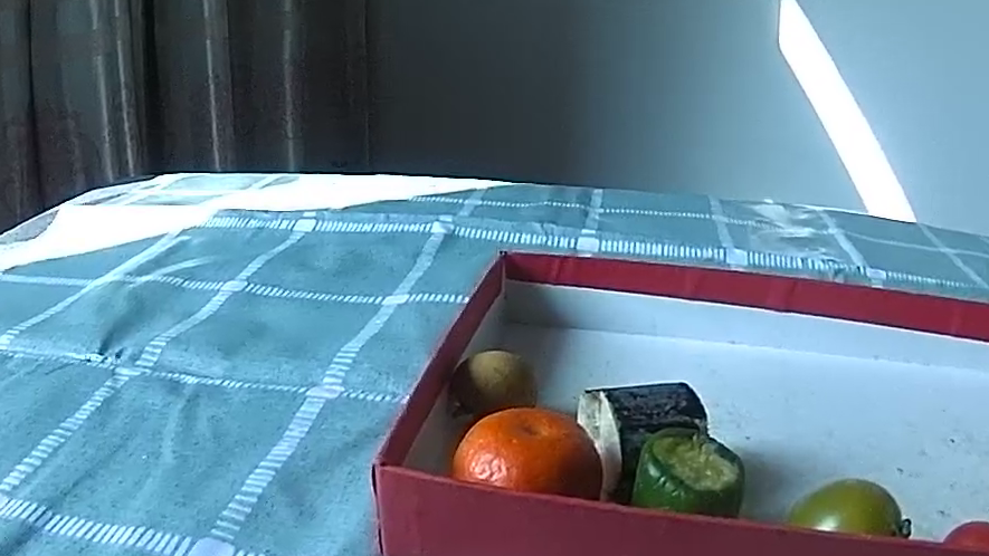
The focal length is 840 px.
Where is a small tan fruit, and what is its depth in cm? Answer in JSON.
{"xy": [492, 382], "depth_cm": 28.9}
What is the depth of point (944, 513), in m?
0.26
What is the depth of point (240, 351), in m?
0.36
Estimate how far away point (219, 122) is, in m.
0.98
